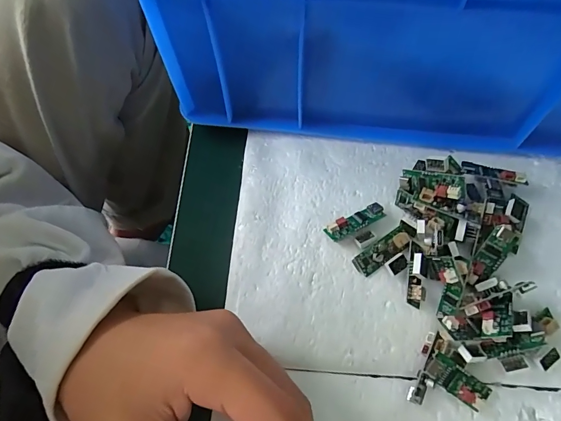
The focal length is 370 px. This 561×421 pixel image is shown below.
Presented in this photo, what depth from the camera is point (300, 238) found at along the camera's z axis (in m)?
0.240

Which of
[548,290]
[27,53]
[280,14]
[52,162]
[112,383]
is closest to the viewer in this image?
[112,383]

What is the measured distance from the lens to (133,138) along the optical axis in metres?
0.370

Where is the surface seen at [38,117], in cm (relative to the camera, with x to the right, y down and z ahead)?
(-18.3, -7.1, 28.2)

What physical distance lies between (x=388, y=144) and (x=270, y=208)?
0.097 meters

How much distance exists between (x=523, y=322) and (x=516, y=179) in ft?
0.288

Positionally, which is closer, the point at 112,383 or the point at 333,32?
the point at 112,383

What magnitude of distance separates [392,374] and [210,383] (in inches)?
4.41

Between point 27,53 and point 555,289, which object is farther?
point 27,53

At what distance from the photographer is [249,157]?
0.896ft

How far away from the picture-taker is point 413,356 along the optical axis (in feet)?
0.685

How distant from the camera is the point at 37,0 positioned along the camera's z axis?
0.776 feet

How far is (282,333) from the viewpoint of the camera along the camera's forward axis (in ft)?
0.714

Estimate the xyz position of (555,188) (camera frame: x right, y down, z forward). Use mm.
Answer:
(184, -15, 250)

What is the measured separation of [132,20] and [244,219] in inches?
6.59

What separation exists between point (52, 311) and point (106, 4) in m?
0.208

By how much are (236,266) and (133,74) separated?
0.591 ft

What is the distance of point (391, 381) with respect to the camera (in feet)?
0.683

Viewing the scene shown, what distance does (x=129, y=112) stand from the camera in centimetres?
33.0

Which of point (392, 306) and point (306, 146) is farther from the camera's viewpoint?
point (306, 146)

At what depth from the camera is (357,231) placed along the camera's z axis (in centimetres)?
23.4

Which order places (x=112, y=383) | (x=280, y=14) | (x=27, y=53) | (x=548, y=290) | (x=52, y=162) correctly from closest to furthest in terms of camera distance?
(x=112, y=383) → (x=280, y=14) → (x=548, y=290) → (x=27, y=53) → (x=52, y=162)

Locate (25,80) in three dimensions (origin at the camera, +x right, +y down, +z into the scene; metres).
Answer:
(-0.180, -0.092, 0.263)
